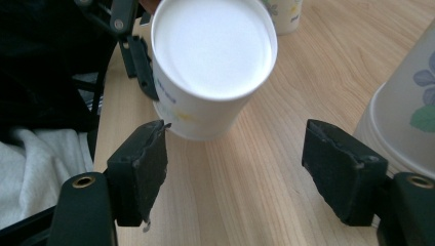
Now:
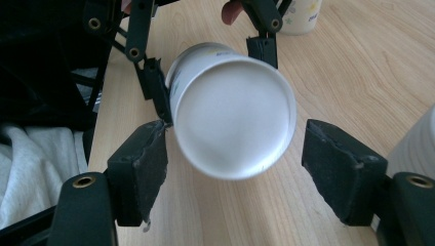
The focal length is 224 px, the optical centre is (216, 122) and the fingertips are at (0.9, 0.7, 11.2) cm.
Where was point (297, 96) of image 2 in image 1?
[280, 91]
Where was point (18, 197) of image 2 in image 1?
[34, 188]
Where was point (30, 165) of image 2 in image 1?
[42, 161]
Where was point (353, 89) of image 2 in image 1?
[330, 83]
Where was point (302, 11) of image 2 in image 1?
[284, 13]
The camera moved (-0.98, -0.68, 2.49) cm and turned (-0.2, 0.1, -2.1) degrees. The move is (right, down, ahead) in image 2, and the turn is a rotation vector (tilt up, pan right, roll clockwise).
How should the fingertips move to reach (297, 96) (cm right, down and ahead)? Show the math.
Same point in image 1: (280, 91)
Lens distortion: small
With the camera's turn undone = (280, 91) rotated by (0.2, -0.1, 2.1) degrees = (281, 93)
Parallax in x = 281 - 297 = -16 px
Pixels from centre = 281 - 216 = 65 px
Depth = (focal length · move right - pixels from centre · move ahead) / parallax = (224 · (-0.98) - 65 · 2.49) / (-16) = (-219.52 - 161.85) / (-16) = -381.37 / (-16) = 23.8 cm
Right of the camera = (x - centre x) · depth / focal length = (297 - 216) · 23.8 / 224 = 8.6 cm
Down from the camera = (y - centre y) · depth / focal length = (96 - 122) · 23.8 / 224 = -2.8 cm
Offset = (right, down, depth) - fingertips = (8.6, -2.8, 23.8) - (0.9, 0.7, 11.2) = (7.7, -3.5, 12.6) cm
Would closing now pinch that exact spot? no
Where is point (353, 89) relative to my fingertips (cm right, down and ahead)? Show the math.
Same point in image 1: (330, 83)
Lens distortion: small
With the camera's turn undone = (330, 83) rotated by (0.2, -0.1, 2.1) degrees = (331, 86)
Parallax in x = 331 - 353 = -22 px
Pixels from centre = 331 - 216 = 115 px
Depth = (focal length · move right - pixels from centre · move ahead) / parallax = (224 · (-0.98) - 115 · 2.49) / (-22) = (-219.52 - 286.35) / (-22) = -505.87 / (-22) = 23.0 cm
Right of the camera = (x - centre x) · depth / focal length = (353 - 216) · 23.0 / 224 = 14.1 cm
Down from the camera = (y - centre y) · depth / focal length = (89 - 122) · 23.0 / 224 = -3.4 cm
Offset = (right, down, depth) - fingertips = (14.1, -3.4, 23.0) - (0.9, 0.7, 11.2) = (13.2, -4.1, 11.8) cm
Would closing now pinch that exact spot? no
